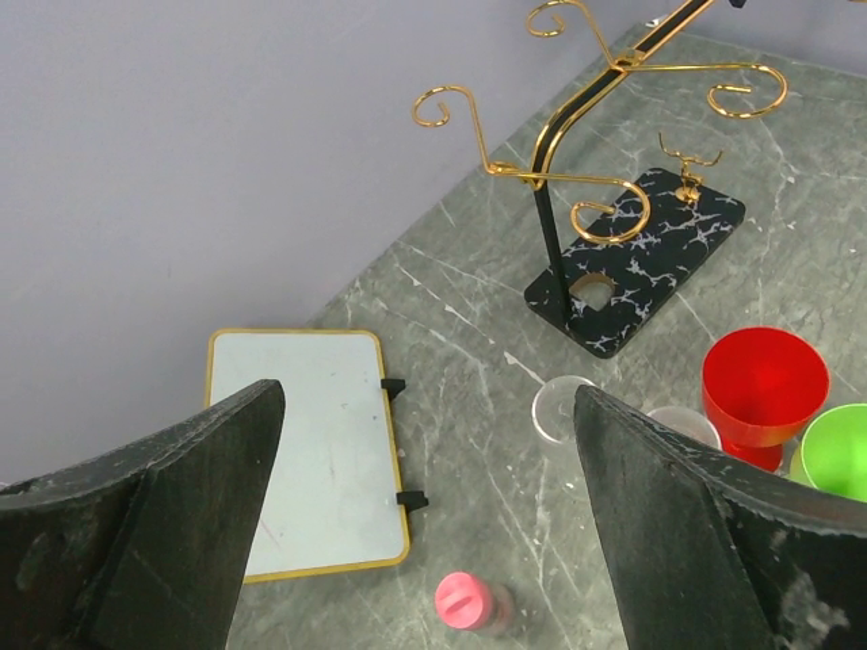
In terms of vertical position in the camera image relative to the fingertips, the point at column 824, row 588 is further down.
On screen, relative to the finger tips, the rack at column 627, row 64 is higher.
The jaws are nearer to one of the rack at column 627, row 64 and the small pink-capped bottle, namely the small pink-capped bottle.
